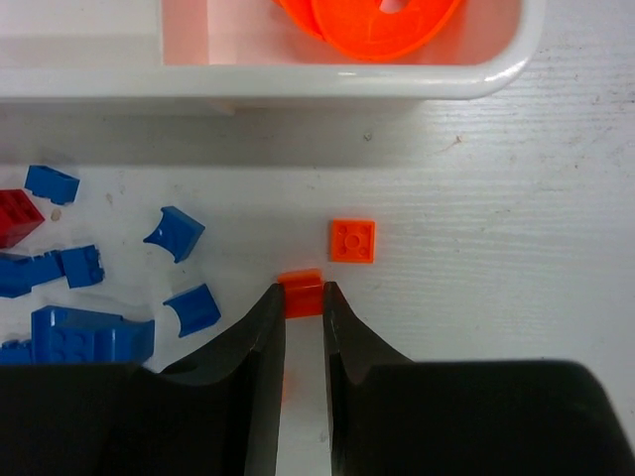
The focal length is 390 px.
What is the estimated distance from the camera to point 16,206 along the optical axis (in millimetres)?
150

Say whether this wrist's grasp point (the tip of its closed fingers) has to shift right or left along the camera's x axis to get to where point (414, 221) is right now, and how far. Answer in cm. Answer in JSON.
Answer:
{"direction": "right", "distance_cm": 4.1}

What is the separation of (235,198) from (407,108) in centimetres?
7.2

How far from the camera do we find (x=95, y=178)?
0.154m

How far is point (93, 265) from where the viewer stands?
157mm

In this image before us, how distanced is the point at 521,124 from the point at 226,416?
13.9 cm

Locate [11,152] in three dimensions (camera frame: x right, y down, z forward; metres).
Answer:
(-0.123, -0.035, 0.155)

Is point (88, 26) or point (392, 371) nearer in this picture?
point (392, 371)

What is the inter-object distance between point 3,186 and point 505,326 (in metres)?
0.209

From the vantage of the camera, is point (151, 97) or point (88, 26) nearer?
point (151, 97)

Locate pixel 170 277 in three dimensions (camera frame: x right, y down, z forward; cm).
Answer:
(-6.0, 1.5, 15.9)

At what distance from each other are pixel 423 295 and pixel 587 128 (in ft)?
0.276

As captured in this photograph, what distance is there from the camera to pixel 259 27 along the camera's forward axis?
0.139m

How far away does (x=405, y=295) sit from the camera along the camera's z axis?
15.3 cm

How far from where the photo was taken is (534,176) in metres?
0.143

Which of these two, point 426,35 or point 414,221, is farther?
point 414,221

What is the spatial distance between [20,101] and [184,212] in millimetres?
68

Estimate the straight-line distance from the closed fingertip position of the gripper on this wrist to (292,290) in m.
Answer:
0.005

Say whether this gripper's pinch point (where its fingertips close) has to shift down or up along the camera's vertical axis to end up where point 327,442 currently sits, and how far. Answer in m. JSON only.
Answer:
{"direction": "down", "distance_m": 0.067}

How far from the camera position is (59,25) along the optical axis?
0.472 ft

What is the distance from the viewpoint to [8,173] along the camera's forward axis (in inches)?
6.16

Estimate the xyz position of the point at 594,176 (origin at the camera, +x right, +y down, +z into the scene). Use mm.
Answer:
(100, -24, 141)

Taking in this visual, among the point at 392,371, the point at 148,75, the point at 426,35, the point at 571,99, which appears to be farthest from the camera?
the point at 571,99

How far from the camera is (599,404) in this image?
0.031 meters

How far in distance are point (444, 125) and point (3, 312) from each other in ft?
0.646

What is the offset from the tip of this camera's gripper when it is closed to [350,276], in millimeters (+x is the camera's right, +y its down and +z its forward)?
(17, -5, 4)

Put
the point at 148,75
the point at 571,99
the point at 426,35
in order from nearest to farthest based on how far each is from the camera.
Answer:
the point at 148,75 → the point at 426,35 → the point at 571,99
